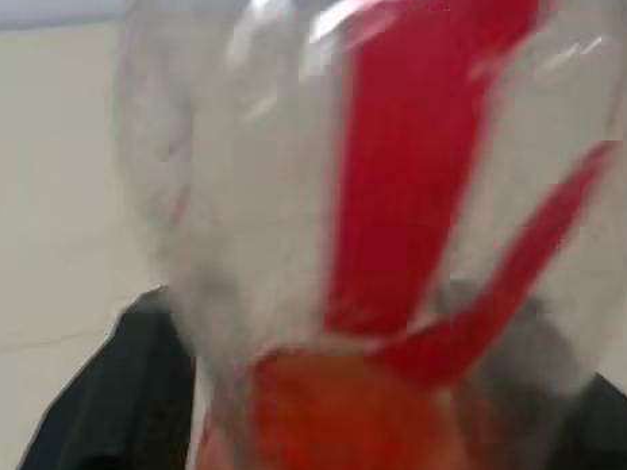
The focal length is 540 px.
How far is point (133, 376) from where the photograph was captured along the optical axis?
6.5 cm

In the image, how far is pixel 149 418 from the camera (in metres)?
0.065

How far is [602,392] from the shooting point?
7.5cm

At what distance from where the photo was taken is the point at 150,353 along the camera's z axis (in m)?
0.069
